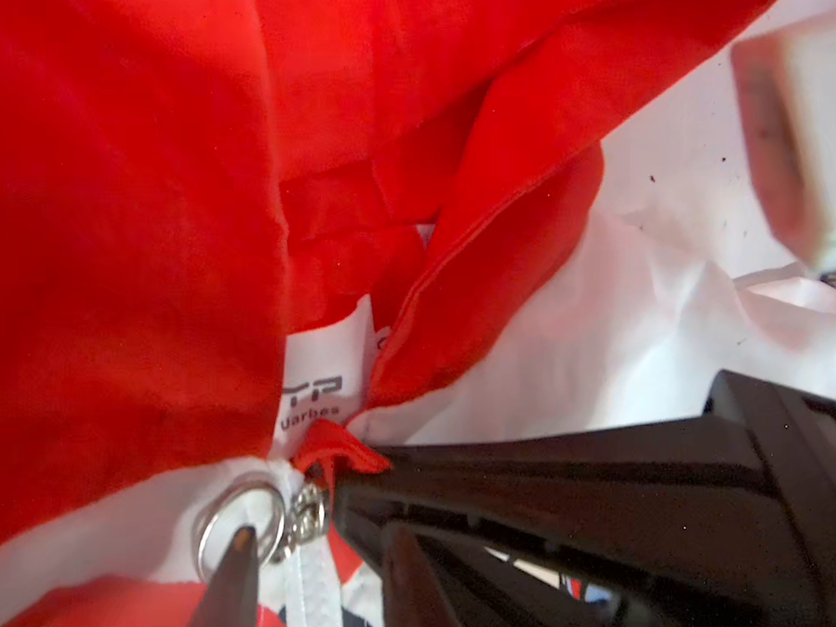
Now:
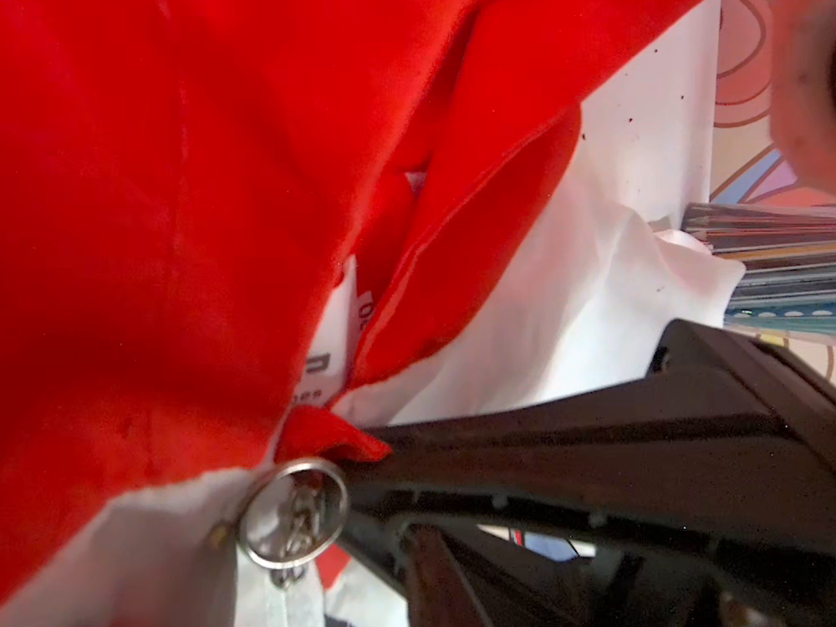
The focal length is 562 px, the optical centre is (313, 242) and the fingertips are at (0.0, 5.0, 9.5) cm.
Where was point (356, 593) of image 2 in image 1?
[372, 595]
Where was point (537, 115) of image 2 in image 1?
[530, 172]
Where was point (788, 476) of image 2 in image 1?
[745, 528]
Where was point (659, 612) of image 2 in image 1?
out of view
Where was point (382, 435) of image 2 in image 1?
[385, 452]
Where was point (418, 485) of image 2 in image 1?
[407, 498]
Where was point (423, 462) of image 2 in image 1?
[412, 479]
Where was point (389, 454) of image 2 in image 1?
[388, 468]
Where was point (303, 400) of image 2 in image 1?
[321, 414]
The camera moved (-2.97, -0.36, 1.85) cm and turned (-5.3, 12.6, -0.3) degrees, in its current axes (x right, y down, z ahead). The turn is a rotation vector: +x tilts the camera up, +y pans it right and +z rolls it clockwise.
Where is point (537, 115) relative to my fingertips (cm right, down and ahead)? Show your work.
Match in image 1: (530, 172)
Lens distortion: small
Without the rotation = (530, 172) rotated by (5.3, -12.6, 0.3) degrees = (400, 125)
Parallax in x = 400 - 537 = -137 px
Pixels from centre = 400 - 313 = 87 px
Depth = (focal length * move right - pixels from centre * move ahead) / parallax = (562 * (-2.97) - 87 * 1.85) / (-137) = (-1669.14 - 160.95) / (-137) = -1830.09 / (-137) = 13.4 cm
Right of the camera: about 5.3 cm
Down from the camera: about -2.8 cm
From the fingertips = (right, down, depth) - fingertips = (5.3, -2.8, 13.4) - (0.0, 5.0, 9.5) = (5.3, -7.8, 3.9) cm
Between the fingers? no
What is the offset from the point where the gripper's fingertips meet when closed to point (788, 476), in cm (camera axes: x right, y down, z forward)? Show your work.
Match in image 1: (745, 528)
Lens distortion: small
Without the rotation = (745, 528) rotated by (5.3, -12.6, 0.3) degrees = (562, 437)
Parallax in x = 562 - 788 = -226 px
Pixels from centre = 562 - 313 = 249 px
Depth = (focal length * move right - pixels from centre * move ahead) / parallax = (562 * (-2.97) - 249 * 1.85) / (-226) = (-1669.14 - 460.65) / (-226) = -2129.79 / (-226) = 9.4 cm
Right of the camera: about 8.0 cm
Down from the camera: about 3.7 cm
From the fingertips = (right, down, depth) - fingertips = (8.0, 3.7, 9.4) - (0.0, 5.0, 9.5) = (8.0, -1.3, -0.1) cm
Between the fingers? no
